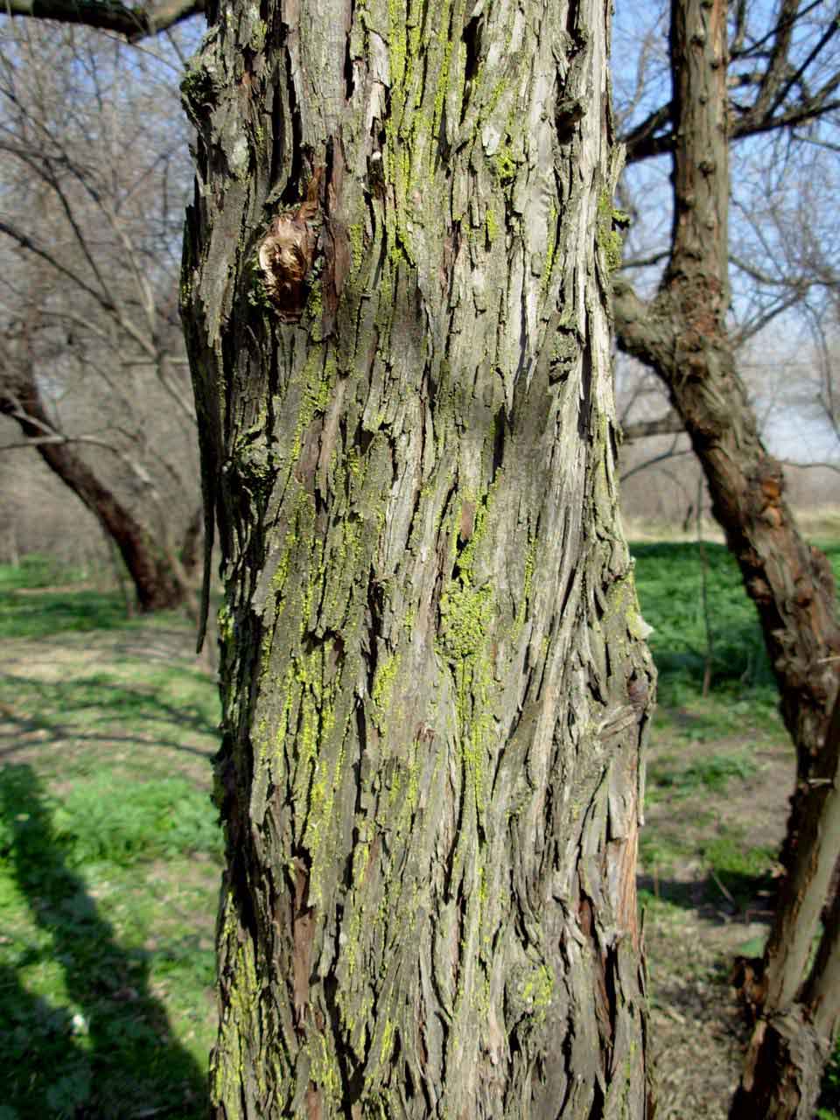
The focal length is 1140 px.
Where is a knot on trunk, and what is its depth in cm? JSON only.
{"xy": [290, 255], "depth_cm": 51.5}
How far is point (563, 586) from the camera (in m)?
0.546
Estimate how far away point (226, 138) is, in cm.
52.4
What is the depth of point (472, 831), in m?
0.534
